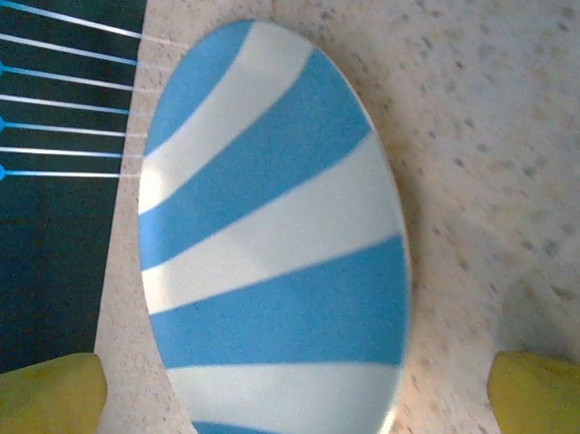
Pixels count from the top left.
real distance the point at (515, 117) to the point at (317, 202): 6.6 centimetres.
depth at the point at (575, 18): 8.2 centimetres.
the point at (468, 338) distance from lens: 10.3 centimetres.
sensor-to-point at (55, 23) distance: 23.7 centimetres.
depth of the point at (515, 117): 9.2 centimetres.
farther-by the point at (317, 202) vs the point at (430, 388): 2.6 centimetres.
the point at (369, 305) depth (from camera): 11.9 centimetres.
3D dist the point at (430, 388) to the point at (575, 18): 9.8 centimetres.
